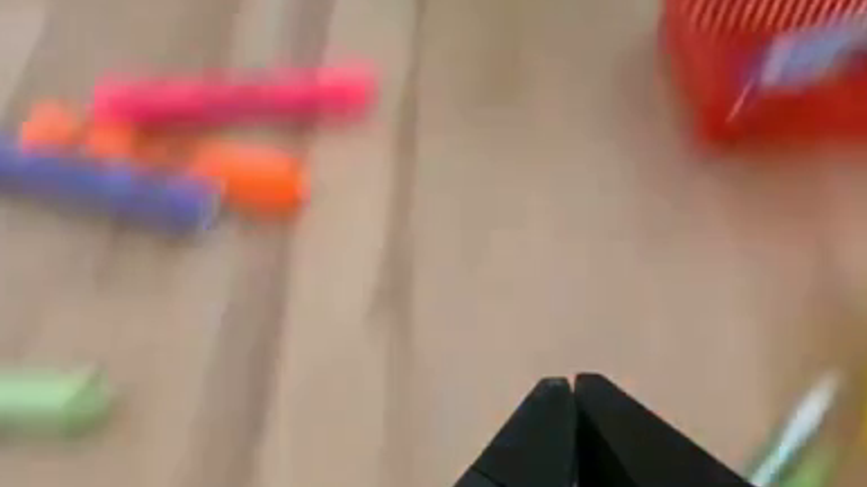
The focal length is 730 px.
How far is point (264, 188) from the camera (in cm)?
29.8
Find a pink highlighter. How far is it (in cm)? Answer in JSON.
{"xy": [293, 93], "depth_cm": 32.4}
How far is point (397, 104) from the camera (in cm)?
34.1
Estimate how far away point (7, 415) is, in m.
0.254
